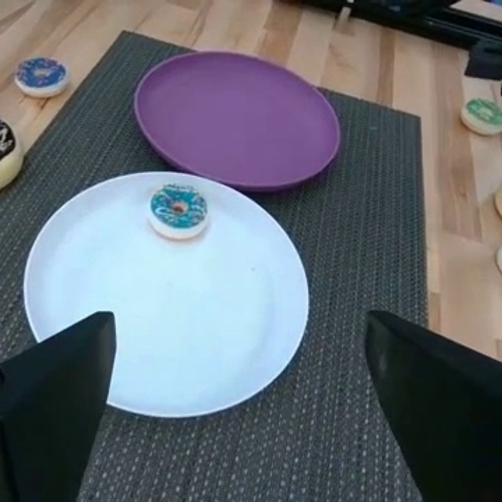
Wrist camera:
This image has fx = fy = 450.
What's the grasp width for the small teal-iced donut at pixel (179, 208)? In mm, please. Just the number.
45

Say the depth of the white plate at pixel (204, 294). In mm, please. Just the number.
331

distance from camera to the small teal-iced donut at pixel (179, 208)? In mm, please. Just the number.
356

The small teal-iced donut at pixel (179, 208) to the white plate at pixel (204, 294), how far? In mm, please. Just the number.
73

